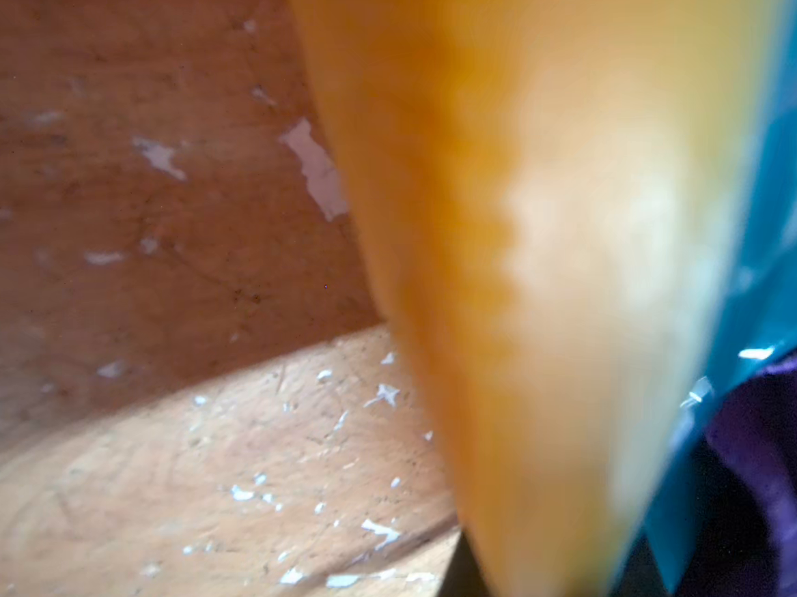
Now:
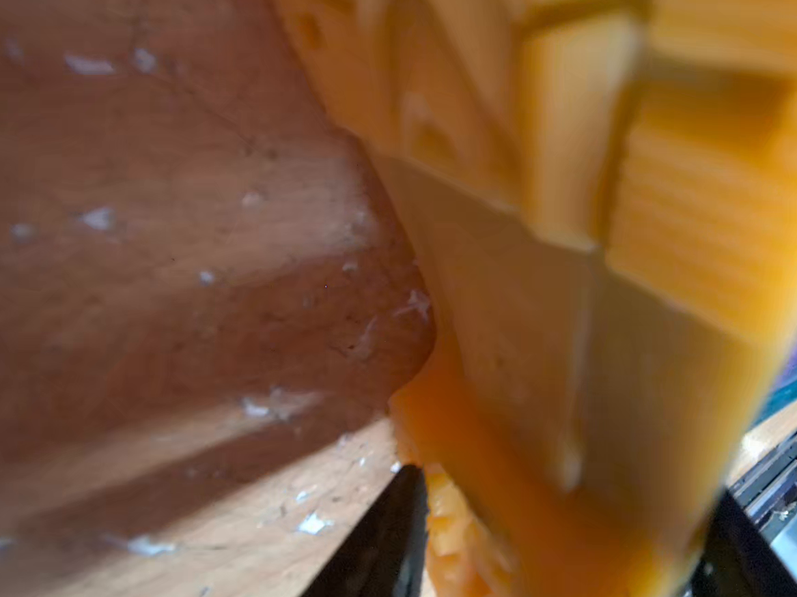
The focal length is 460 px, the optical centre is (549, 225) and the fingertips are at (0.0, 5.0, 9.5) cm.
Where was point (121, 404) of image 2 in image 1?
[130, 504]
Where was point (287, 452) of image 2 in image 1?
[269, 523]
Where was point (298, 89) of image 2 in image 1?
[280, 244]
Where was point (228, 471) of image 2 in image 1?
[218, 544]
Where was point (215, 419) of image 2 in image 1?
[207, 506]
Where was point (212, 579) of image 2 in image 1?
out of view
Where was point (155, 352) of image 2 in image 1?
[157, 461]
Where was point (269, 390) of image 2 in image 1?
[254, 479]
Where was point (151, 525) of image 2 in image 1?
[152, 595]
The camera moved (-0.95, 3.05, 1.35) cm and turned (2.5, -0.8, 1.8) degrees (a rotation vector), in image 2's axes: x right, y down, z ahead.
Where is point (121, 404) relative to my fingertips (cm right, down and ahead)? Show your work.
In image 1: (130, 504)
Lens distortion: small
With the camera's turn undone = (130, 504) rotated by (-2.5, 0.8, -1.8) degrees = (139, 542)
Shift in y = 542 - 404 = 138 px
Pixels from centre = 542 - 225 = 317 px
Depth = (focal length * move down - pixels from centre * move ahead) / shift = (460 * 3.05 - 317 * 1.35) / 138 = (1403 - 427.95) / 138 = 975.05 / 138 = 7.1 cm
Right of the camera = (x - centre x) * depth / focal length = (121 - 549) * 7.1 / 460 = -6.6 cm
Down from the camera = (y - centre y) * depth / focal length = (404 - 225) * 7.1 / 460 = 2.8 cm
Offset = (right, down, depth) - fingertips = (-6.6, 2.8, 7.1) - (0.0, 5.0, 9.5) = (-6.6, -2.2, -2.4) cm
Is that point where the fingertips would close? no
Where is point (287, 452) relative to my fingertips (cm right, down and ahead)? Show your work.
In image 1: (269, 523)
Lens distortion: small
With the camera's turn undone = (269, 523) rotated by (-2.5, 0.8, -1.8) degrees = (279, 559)
Shift in y = 559 - 452 = 107 px
Pixels from centre = 559 - 225 = 334 px
Depth = (focal length * move down - pixels from centre * move ahead) / shift = (460 * 3.05 - 334 * 1.35) / 107 = (1403 - 450.9) / 107 = 952.1 / 107 = 8.9 cm
Right of the camera ~ -5.1 cm
Down from the camera ~ 4.1 cm
Offset = (right, down, depth) - fingertips = (-5.1, 4.1, 8.9) - (0.0, 5.0, 9.5) = (-5.1, -0.9, -0.6) cm
Is that point where the fingertips would close? no
